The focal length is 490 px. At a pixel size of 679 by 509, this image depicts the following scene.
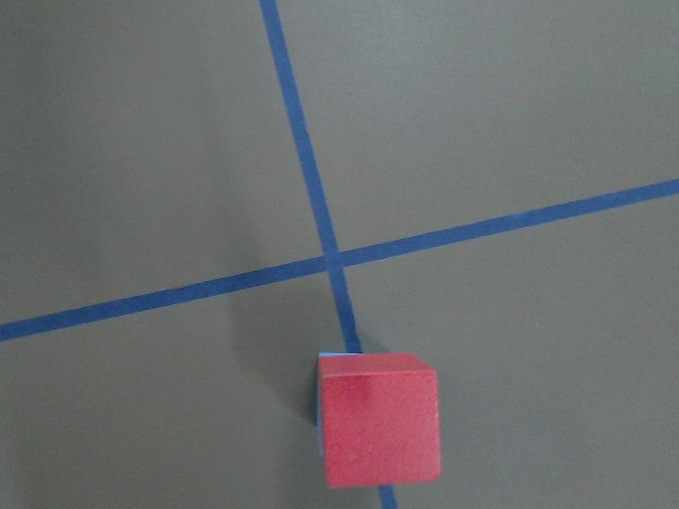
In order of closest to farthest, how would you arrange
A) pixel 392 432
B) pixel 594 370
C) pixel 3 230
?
pixel 392 432, pixel 3 230, pixel 594 370

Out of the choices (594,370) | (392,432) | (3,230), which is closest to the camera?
(392,432)

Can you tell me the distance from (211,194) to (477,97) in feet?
0.638

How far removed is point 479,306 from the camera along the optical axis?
0.336 meters

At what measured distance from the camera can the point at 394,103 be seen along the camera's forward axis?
338 mm

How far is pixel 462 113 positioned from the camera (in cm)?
34.1

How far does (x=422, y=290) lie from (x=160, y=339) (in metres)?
0.177

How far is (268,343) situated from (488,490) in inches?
6.99

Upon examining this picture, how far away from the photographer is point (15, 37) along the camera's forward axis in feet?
1.062

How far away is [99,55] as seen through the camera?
1.072 feet

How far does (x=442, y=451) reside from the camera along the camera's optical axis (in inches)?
12.99

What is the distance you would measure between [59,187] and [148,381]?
0.457 feet

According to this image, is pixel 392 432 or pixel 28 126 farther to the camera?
pixel 28 126

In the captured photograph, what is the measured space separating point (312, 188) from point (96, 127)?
0.148 m

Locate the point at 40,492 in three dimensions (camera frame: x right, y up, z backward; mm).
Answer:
(-191, -151, -313)

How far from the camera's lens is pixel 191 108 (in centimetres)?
32.9

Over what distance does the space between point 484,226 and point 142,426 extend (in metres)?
0.262

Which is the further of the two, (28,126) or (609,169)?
(609,169)

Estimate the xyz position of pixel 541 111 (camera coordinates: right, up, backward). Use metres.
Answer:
(0.141, 0.101, -0.344)

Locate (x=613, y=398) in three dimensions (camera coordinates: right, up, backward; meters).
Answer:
(0.189, -0.098, -0.339)

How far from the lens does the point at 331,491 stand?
1.066 ft

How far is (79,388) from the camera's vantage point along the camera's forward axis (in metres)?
0.317
